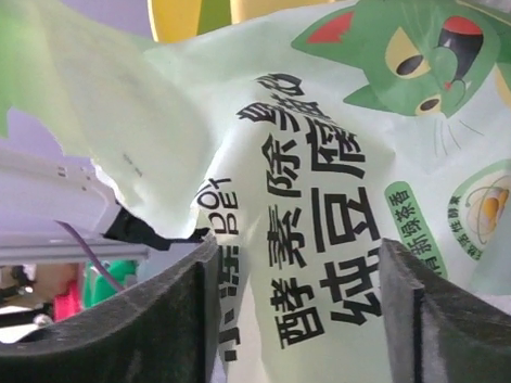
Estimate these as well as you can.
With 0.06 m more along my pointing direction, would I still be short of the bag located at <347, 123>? yes
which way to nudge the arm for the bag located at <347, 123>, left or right right
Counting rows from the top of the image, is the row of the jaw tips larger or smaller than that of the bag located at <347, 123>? larger
